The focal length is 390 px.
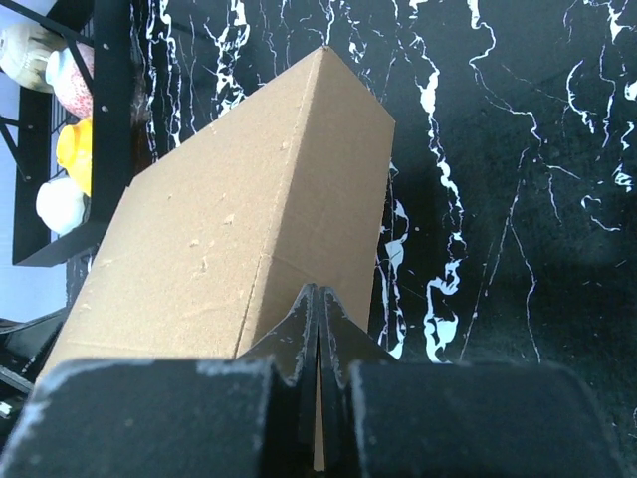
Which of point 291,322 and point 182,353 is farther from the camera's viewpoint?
point 182,353

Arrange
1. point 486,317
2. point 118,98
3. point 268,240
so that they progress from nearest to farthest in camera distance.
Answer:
point 268,240 < point 486,317 < point 118,98

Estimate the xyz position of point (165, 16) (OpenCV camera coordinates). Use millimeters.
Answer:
(-205, -296, 503)

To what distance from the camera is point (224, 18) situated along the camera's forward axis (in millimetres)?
418

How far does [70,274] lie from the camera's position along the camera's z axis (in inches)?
27.09

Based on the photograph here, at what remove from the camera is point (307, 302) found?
0.404 feet

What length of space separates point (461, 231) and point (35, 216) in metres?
0.695

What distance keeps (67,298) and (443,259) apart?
708 millimetres

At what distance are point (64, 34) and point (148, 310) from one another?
47.7 centimetres

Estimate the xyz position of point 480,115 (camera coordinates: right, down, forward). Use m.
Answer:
(0.097, -0.079, 0.239)

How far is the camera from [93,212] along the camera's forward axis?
0.456m

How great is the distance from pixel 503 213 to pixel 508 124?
52mm

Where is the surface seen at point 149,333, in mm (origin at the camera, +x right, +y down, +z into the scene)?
(-84, 44, 188)

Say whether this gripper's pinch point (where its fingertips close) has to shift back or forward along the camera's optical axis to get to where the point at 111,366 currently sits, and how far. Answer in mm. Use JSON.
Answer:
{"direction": "back", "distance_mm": 115}

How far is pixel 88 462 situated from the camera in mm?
29

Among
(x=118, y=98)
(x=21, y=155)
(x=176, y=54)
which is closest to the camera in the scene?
(x=176, y=54)

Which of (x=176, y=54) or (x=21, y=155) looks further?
(x=21, y=155)

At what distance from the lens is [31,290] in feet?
2.235

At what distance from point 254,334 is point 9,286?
2.404 feet

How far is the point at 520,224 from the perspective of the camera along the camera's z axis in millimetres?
222

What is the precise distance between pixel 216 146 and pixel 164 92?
1.115 ft

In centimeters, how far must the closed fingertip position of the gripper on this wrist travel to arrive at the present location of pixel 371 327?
14.5

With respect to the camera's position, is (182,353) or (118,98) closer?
(182,353)

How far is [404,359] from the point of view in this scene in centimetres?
7.9

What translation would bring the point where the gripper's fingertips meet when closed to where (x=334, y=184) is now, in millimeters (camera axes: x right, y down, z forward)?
(7, -45, 24)

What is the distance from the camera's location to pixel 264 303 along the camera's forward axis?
14.0cm

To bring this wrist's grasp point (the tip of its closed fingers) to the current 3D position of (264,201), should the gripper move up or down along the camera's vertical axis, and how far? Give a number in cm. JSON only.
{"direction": "up", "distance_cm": 3.6}
